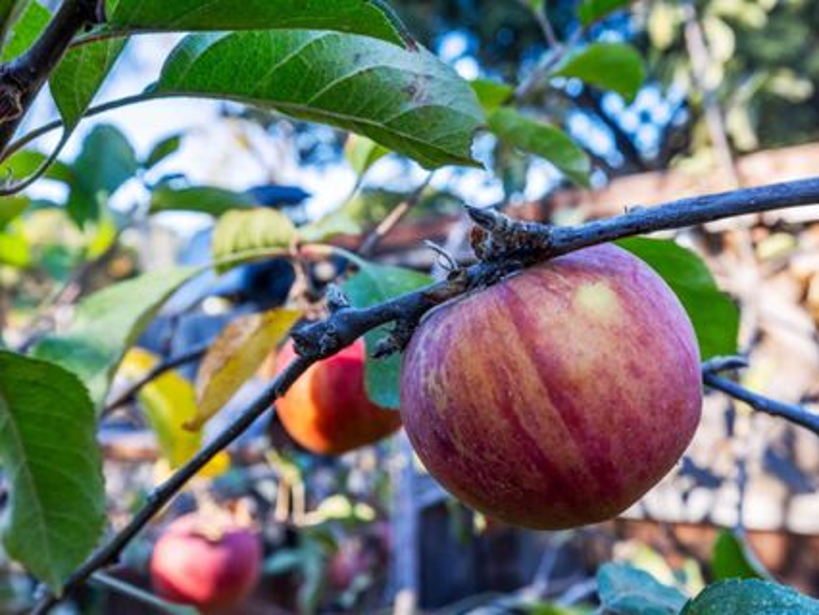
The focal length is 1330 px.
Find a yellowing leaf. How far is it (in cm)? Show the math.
Position in the image: (168, 410)
Opposite edges: (133, 348), (212, 469)
Apparent size = √((212 - 133)² + (469 - 348)²) = 145 px
Physical size ≈ 6.3 cm
Distance = focal length · physical size / apparent size = 1330 · 6.3 / 145 = 57.8 cm
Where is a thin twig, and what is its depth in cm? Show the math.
Position in the image: (152, 377)
Opposite edges: (102, 410), (208, 346)
Apparent size = √((208 - 102)² + (410 - 346)²) = 124 px
Physical size ≈ 5.0 cm
Distance = focal length · physical size / apparent size = 1330 · 5.0 / 124 = 53.6 cm
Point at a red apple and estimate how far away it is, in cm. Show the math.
Position in the image: (554, 391)
Opposite edges: (416, 448), (693, 333)
Apparent size = √((693 - 416)² + (448 - 333)²) = 300 px
Physical size ≈ 7.7 cm
Distance = focal length · physical size / apparent size = 1330 · 7.7 / 300 = 34.1 cm
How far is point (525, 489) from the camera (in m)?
0.34
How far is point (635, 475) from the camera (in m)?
0.35
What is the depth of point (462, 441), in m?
0.34
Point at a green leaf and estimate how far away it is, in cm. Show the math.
Position in the image: (335, 85)
Opposite edges: (173, 50), (481, 120)
Apparent size = √((481 - 173)² + (120 - 50)²) = 316 px
Physical size ≈ 8.7 cm
Distance = focal length · physical size / apparent size = 1330 · 8.7 / 316 = 36.6 cm
